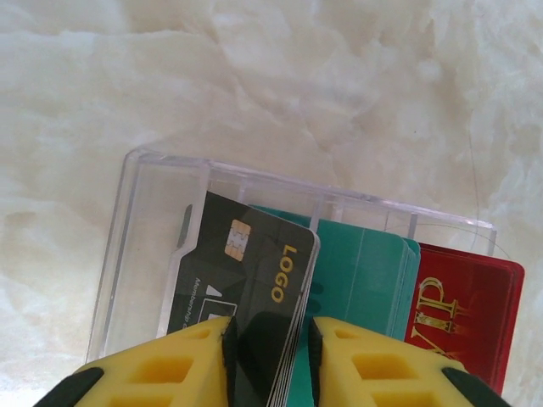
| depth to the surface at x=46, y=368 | 115 millimeters |
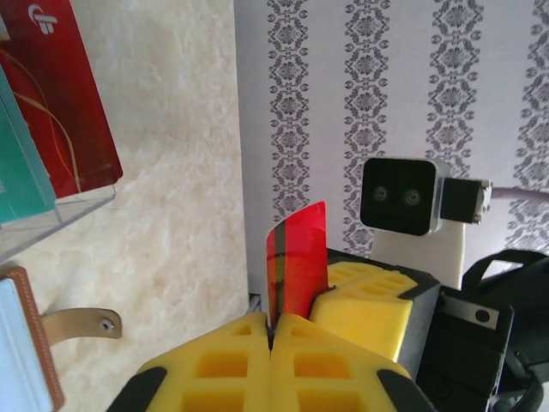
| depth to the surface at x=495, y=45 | 512 millimeters |
